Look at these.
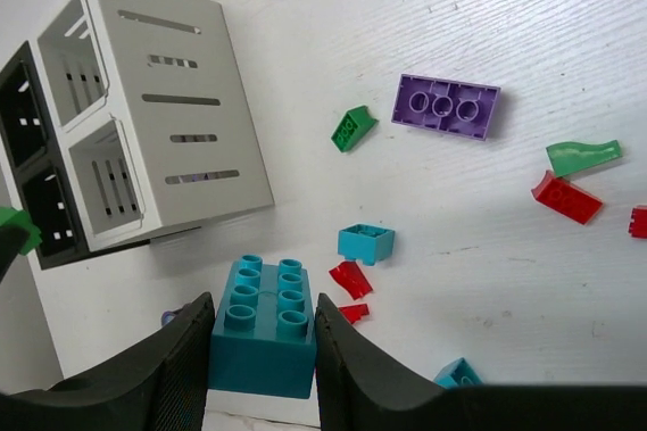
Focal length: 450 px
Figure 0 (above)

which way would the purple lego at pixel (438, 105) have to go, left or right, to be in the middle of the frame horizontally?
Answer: left
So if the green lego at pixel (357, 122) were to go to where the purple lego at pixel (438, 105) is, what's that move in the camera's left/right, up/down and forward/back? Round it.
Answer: right: 5 cm, up: 0 cm, back: 4 cm
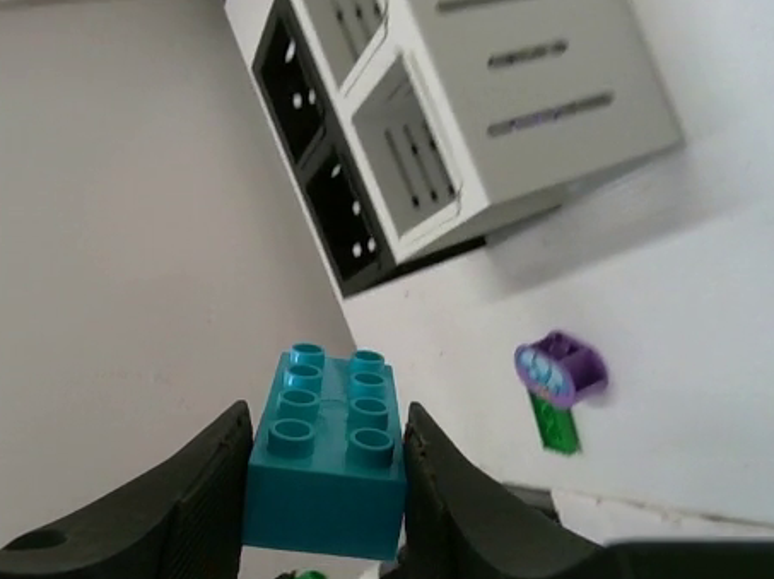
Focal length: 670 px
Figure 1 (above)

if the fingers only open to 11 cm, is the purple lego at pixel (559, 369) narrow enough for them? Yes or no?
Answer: yes
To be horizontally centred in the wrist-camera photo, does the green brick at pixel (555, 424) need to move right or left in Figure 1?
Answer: left
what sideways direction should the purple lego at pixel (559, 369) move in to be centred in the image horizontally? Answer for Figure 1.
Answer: left
